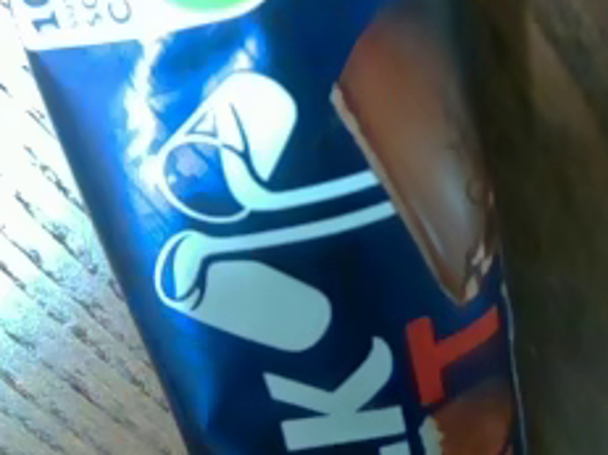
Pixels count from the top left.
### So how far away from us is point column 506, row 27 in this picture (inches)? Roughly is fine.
About 3 inches.

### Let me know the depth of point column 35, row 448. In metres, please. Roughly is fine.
Roughly 0.09 metres from the viewpoint.

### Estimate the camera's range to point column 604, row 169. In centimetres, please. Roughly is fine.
Somewhere near 7 centimetres.

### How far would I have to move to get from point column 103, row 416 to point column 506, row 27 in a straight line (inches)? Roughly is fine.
About 2 inches apart.

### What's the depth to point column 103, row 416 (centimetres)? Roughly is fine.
9 centimetres from the camera.

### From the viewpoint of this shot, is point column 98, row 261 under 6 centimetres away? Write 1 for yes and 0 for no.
0

